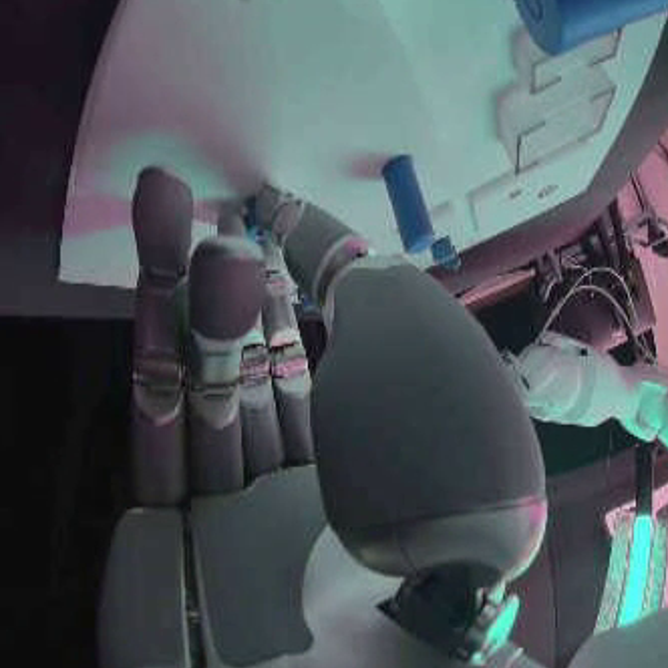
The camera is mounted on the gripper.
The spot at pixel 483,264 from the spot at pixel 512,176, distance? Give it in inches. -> Roughly 13.4 inches.
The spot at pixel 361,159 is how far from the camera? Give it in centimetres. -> About 12.4 centimetres from the camera.
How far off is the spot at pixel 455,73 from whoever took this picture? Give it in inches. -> Estimated at 3.4 inches.
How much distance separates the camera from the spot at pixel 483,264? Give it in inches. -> About 18.7 inches.
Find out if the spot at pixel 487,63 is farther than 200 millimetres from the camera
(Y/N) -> N
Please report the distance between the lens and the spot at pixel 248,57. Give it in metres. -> Depth: 0.065 metres.
